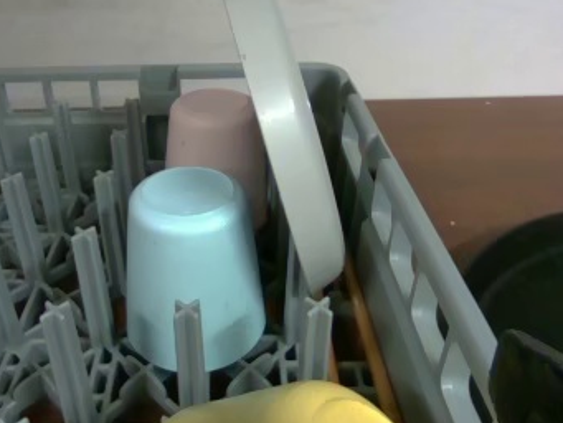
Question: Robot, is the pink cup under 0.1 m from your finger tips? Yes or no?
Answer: no

